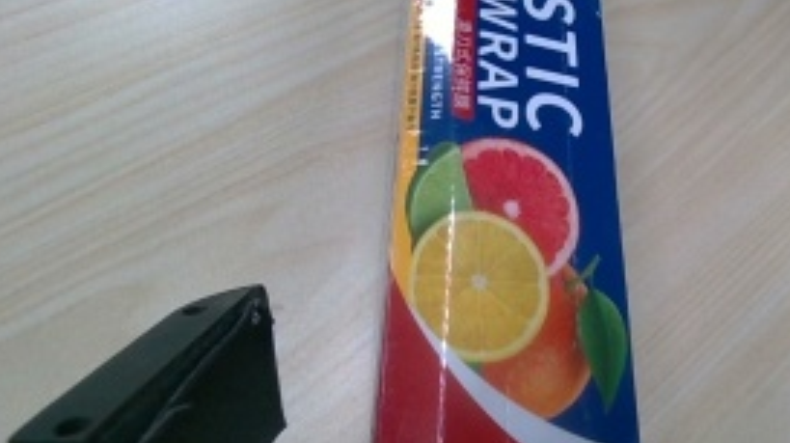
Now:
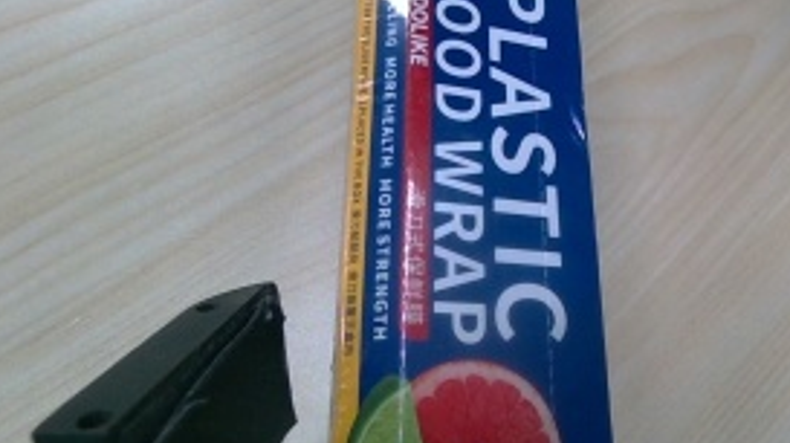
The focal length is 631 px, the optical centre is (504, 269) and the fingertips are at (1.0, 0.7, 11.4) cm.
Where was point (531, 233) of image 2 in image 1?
[554, 60]
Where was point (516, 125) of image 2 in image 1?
out of view
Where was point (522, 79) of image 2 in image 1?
out of view
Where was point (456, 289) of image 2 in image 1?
[495, 90]
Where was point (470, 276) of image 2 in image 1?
[506, 83]
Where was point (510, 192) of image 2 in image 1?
[538, 31]
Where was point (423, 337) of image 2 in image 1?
[469, 118]
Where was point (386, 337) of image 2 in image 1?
[440, 116]
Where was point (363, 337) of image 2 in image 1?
[422, 116]
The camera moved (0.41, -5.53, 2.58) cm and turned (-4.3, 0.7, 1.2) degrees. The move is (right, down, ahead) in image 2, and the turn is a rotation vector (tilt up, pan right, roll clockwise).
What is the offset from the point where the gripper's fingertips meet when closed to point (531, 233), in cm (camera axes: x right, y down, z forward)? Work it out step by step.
Same point in image 1: (554, 60)
Lens distortion: small
With the camera's turn undone = (554, 60) rotated by (4.3, -0.7, -1.2) degrees = (543, 5)
Parallax in y = 5 - 233 = -228 px
Pixels from centre = 5 - 269 = -264 px
Depth = (focal length * move down - pixels from centre * move ahead) / parallax = (631 * (-5.53) - (-264) * 2.58) / (-228) = (-3489.43 - (-681.12)) / (-228) = -2808.31 / (-228) = 12.3 cm
Right of the camera = (x - centre x) * depth / focal length = (531 - 504) * 12.3 / 631 = 0.5 cm
Down from the camera = (y - centre y) * depth / focal length = (233 - 269) * 12.3 / 631 = -0.7 cm
From the fingertips = (right, down, depth) - fingertips = (0.5, -0.7, 12.3) - (1.0, 0.7, 11.4) = (-0.5, -1.4, 0.9) cm
Between the fingers? maybe
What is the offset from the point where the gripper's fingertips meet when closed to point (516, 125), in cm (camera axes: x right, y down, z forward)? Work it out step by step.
Same point in image 1: out of view, so can't triangulate
Depth ≈ 13.1 cm
Right of the camera = (x - centre x) * depth / focal length = (516 - 504) * 13.1 / 631 = 0.2 cm
Down from the camera = (y - centre y) * depth / focal length = (125 - 269) * 13.1 / 631 = -3.0 cm
From the fingertips = (right, down, depth) - fingertips = (0.2, -3.0, 13.1) - (1.0, 0.7, 11.4) = (-0.8, -3.7, 1.7) cm
Between the fingers? no
